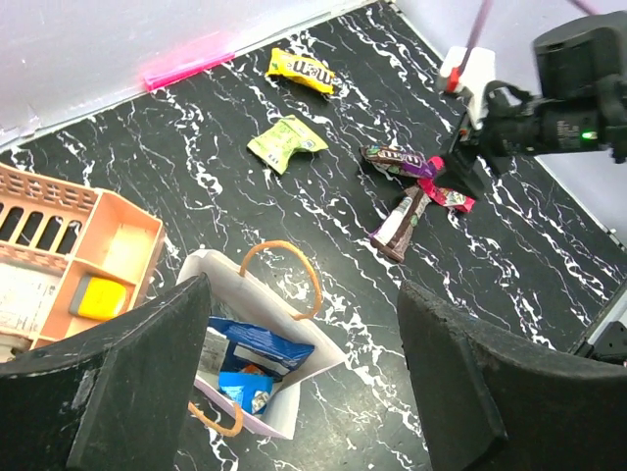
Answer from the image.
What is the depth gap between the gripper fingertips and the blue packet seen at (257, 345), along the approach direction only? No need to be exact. About 6 cm.
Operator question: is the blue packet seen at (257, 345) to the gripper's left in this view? Yes.
